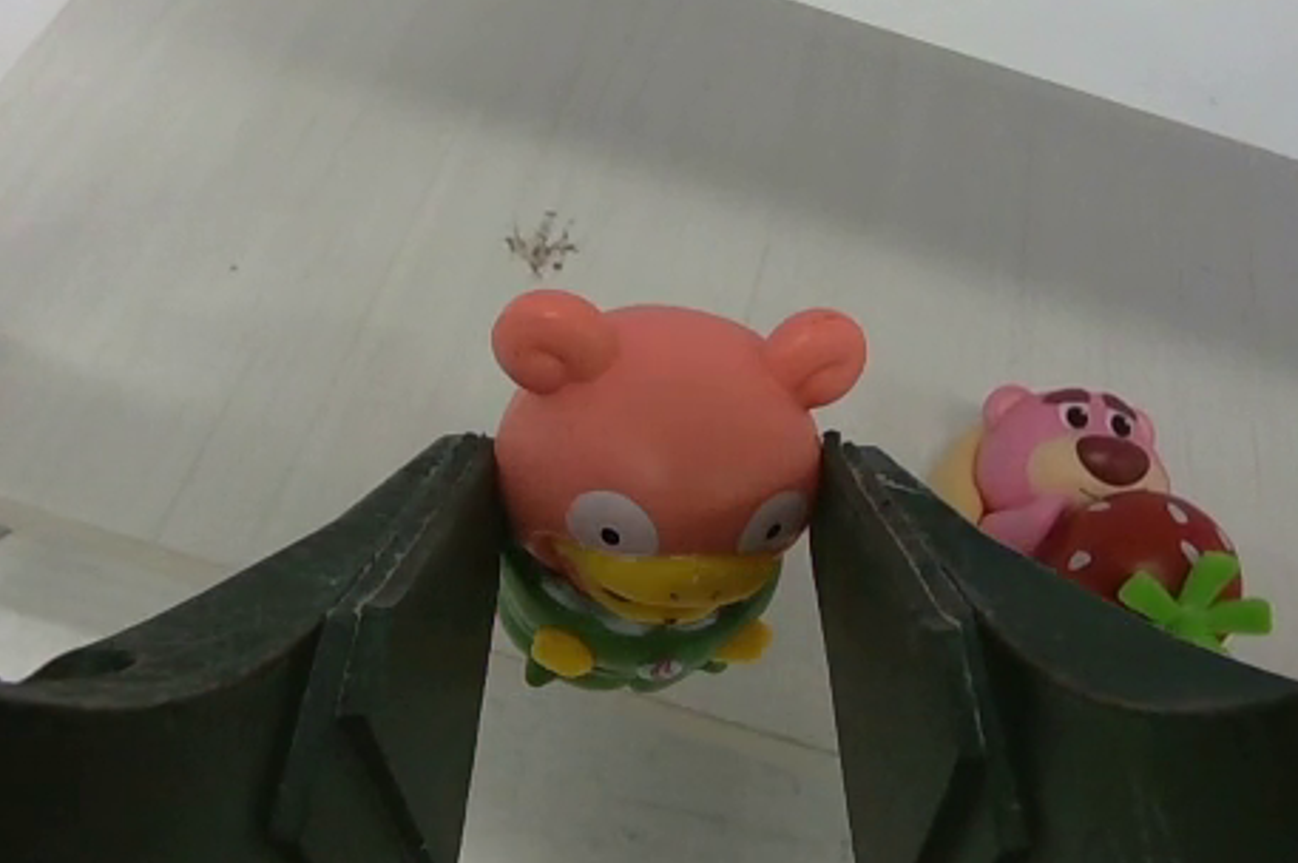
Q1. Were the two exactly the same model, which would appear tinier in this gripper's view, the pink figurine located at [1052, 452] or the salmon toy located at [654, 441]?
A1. The pink figurine.

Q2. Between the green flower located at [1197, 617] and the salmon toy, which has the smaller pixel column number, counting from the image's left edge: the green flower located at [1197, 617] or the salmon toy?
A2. The salmon toy.

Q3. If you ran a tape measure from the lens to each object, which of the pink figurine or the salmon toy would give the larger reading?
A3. The pink figurine.

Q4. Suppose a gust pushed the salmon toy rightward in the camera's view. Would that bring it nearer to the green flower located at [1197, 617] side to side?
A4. Yes.

